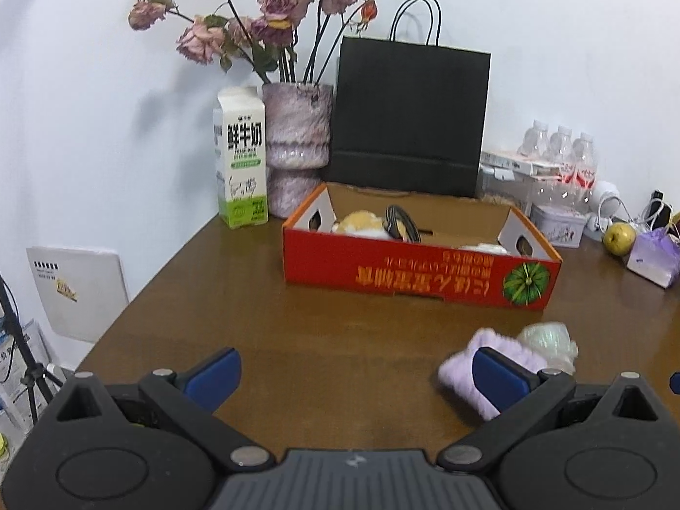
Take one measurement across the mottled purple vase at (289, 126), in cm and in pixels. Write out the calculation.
Real size ≈ 10.8 cm
Edge pixels: (265, 126), (330, 126)
Size in pixels = 330 - 265 = 65 px
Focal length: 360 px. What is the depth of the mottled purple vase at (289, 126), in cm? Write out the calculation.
Distance = focal length · real size / size in pixels = 360 · 10.8 / 65 = 59.8 cm
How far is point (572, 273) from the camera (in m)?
0.513
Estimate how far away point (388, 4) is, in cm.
56.8
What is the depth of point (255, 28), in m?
0.422
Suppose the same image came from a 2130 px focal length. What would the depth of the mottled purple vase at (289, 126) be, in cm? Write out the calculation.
Distance = focal length · real size / size in pixels = 2130 · 10.8 / 65 = 353.9 cm
